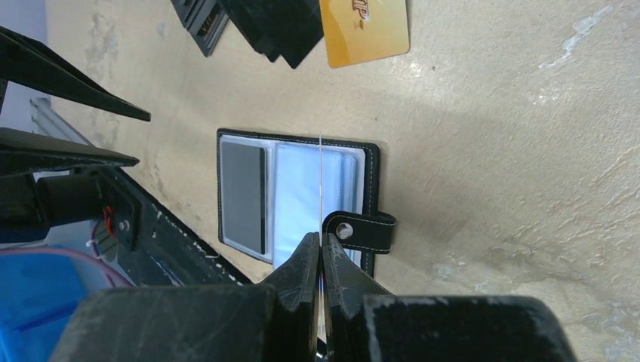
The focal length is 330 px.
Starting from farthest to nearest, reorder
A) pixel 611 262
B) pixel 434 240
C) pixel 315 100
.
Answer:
1. pixel 315 100
2. pixel 434 240
3. pixel 611 262

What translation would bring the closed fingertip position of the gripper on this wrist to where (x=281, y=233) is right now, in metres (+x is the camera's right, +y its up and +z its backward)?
(-0.031, -0.009, -0.090)

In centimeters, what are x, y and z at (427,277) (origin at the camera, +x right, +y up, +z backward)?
(5.9, -5.4, -19.1)

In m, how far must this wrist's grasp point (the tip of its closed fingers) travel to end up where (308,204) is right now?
0.076

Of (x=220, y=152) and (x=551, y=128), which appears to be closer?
(x=551, y=128)

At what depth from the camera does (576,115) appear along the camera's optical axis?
0.139 meters

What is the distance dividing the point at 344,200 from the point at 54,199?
1.234 ft

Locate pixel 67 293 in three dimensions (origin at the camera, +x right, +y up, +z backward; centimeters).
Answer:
(-42.6, -17.9, -53.4)

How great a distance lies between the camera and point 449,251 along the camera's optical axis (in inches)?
7.10

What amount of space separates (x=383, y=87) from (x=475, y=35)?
0.054 meters

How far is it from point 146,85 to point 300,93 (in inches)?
8.55

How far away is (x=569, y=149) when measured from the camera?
0.142 metres

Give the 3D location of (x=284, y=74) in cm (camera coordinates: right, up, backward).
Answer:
(-2.9, 7.9, -23.2)

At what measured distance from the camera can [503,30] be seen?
150 mm

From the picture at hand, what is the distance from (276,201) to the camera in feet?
0.780

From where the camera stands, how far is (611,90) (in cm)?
13.1

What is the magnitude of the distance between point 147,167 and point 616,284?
1.345ft

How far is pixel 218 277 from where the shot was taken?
0.314 metres

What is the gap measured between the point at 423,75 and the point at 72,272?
667 mm

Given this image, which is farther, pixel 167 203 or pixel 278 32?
pixel 167 203

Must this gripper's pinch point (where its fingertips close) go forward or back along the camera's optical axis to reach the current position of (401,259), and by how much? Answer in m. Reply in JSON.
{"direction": "forward", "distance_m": 0.051}

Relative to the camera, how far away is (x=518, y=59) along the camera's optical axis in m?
0.148

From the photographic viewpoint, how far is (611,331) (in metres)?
0.143

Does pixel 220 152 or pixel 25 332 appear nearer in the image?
pixel 220 152

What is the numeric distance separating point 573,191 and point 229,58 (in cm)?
24.6

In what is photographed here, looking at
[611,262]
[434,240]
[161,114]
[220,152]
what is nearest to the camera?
[611,262]

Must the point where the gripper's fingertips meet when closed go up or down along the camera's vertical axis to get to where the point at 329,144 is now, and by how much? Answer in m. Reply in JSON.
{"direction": "up", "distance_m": 0.052}
